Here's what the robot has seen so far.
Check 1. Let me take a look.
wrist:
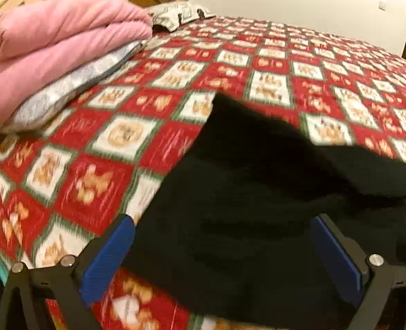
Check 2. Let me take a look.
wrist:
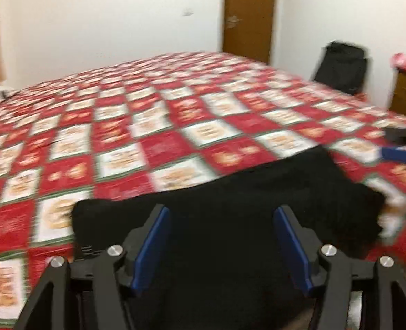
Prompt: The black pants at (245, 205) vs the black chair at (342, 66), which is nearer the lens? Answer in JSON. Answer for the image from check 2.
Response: {"answer": "black pants"}

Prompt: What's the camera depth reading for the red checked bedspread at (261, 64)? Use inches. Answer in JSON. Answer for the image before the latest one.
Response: {"answer_in": 18.2}

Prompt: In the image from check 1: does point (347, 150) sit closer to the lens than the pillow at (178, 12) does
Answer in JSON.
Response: {"answer": true}

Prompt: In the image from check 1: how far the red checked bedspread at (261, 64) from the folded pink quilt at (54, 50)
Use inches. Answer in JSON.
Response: {"answer_in": 18.6}

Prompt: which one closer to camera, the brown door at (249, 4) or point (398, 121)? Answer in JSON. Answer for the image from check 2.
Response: {"answer": "point (398, 121)"}

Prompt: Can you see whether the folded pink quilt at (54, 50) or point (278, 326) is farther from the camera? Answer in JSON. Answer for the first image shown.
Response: {"answer": "folded pink quilt at (54, 50)"}

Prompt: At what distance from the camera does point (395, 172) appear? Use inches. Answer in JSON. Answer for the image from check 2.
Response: {"answer_in": 8.9}

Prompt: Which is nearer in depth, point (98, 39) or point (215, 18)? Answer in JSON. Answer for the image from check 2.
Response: {"answer": "point (98, 39)"}

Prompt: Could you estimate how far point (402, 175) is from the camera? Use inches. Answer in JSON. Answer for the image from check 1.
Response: {"answer_in": 7.3}

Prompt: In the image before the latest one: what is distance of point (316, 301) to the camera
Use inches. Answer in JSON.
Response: {"answer_in": 5.1}

